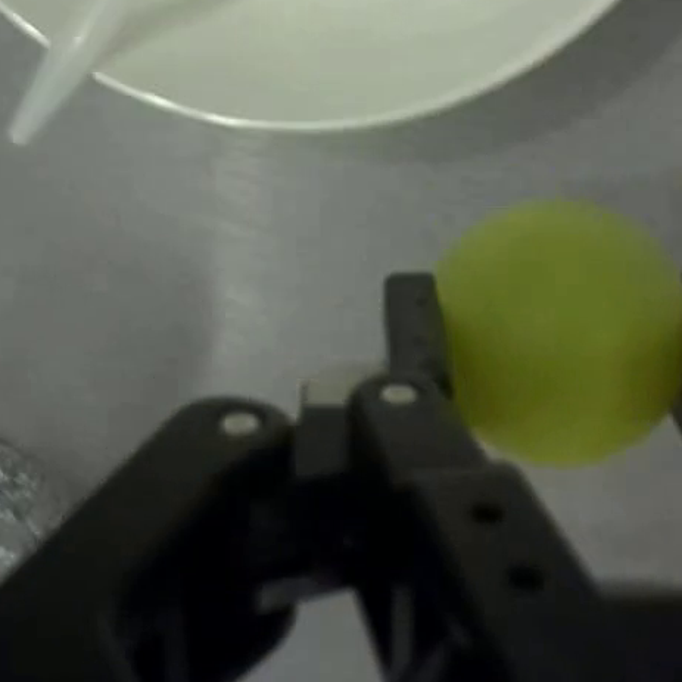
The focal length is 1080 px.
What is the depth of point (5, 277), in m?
0.359
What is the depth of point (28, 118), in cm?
22.7
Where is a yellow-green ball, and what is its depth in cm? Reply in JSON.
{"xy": [561, 292], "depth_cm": 15.1}
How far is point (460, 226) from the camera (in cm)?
30.2
